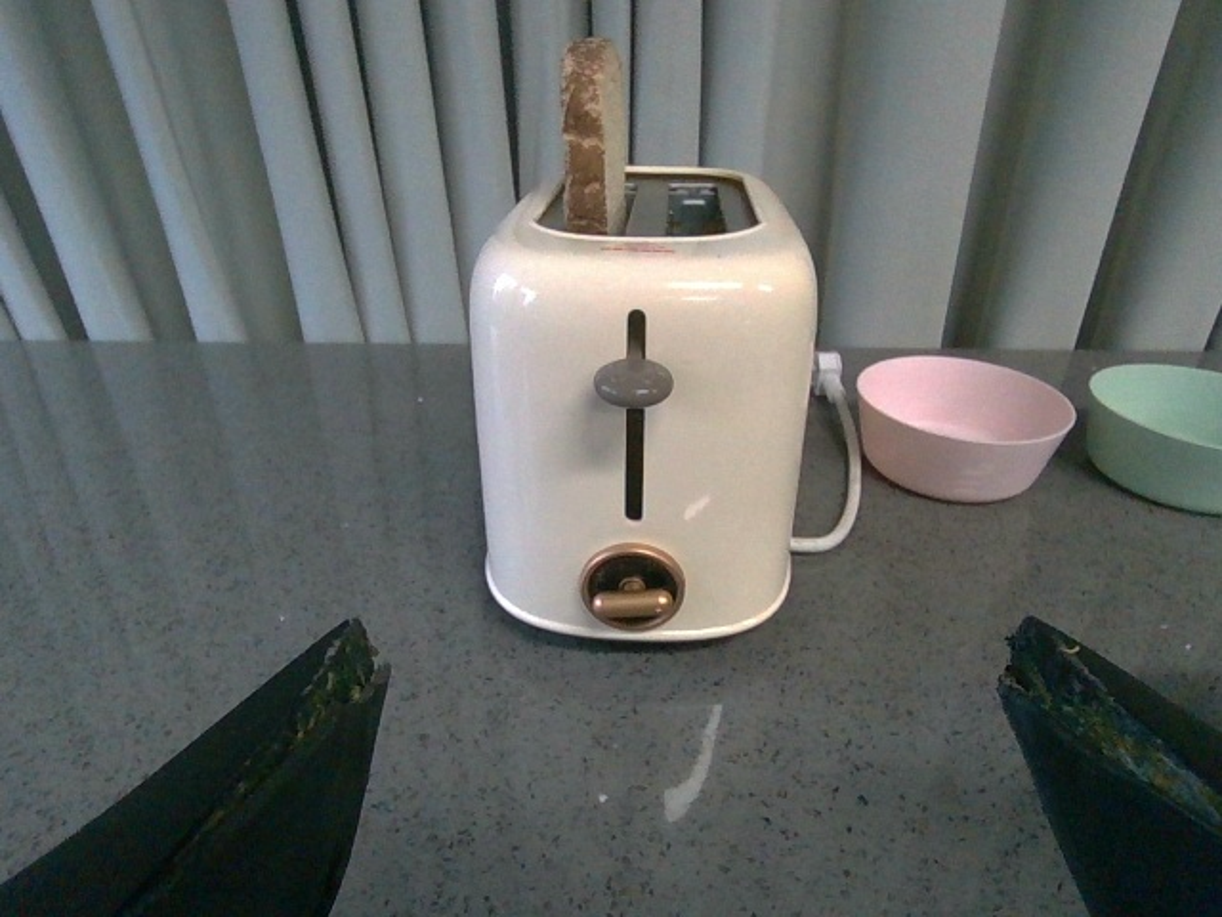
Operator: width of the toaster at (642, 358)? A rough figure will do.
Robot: 116 mm
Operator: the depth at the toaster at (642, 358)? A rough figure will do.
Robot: 243 mm
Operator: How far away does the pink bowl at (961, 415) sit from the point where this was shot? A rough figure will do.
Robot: 483 mm
